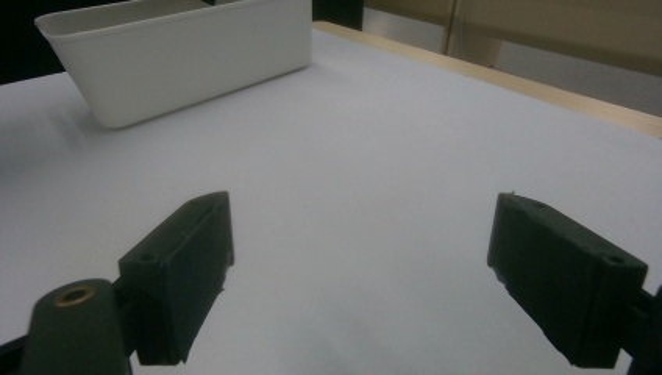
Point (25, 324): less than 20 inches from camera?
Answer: Yes.
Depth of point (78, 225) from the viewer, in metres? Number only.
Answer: 0.246
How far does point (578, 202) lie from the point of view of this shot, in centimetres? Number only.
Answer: 25.2
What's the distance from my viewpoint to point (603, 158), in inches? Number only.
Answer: 11.5
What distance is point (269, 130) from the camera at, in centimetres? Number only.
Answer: 33.8
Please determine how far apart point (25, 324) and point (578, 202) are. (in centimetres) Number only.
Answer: 36.7
